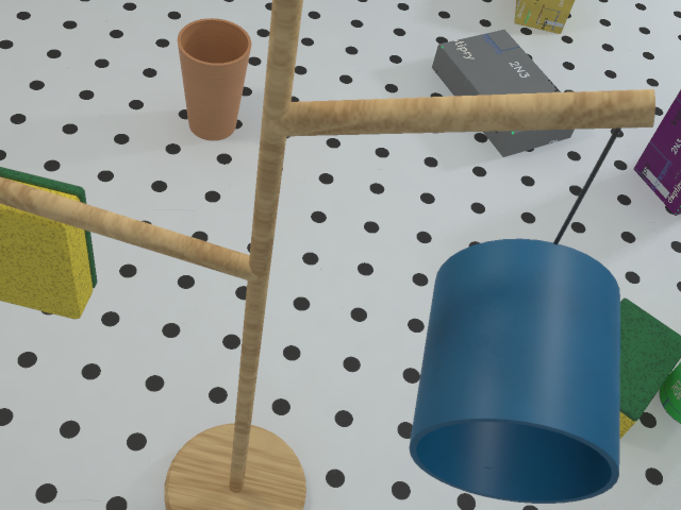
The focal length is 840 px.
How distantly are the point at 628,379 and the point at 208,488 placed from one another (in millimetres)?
363

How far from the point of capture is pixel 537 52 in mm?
1055

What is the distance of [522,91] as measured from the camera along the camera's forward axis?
37.23 inches

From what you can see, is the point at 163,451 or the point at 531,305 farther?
the point at 163,451

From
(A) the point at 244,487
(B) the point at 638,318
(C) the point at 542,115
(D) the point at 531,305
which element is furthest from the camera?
(B) the point at 638,318

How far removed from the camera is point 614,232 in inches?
34.78

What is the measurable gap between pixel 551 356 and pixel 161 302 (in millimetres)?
479

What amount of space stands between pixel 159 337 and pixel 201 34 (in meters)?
0.31

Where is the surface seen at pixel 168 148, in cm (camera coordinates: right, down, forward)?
(-17.7, -11.0, 86.8)

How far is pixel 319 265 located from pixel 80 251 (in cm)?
36.4

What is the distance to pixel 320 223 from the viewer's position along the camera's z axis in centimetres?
83.5

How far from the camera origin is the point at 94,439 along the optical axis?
2.186ft

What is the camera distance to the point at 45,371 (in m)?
0.70

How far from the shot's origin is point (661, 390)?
2.489 ft

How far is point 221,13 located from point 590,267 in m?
0.75

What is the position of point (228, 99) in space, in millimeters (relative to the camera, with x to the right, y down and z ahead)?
(-111, -155, 837)

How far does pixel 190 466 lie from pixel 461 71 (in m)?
0.54

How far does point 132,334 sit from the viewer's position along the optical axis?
0.73m

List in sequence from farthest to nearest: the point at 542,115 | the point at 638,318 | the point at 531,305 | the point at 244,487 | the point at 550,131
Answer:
the point at 550,131 > the point at 638,318 > the point at 244,487 > the point at 531,305 > the point at 542,115

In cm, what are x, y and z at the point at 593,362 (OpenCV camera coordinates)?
(10.4, 4.5, 34.8)

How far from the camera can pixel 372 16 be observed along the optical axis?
1053 mm

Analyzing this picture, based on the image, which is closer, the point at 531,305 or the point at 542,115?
the point at 542,115
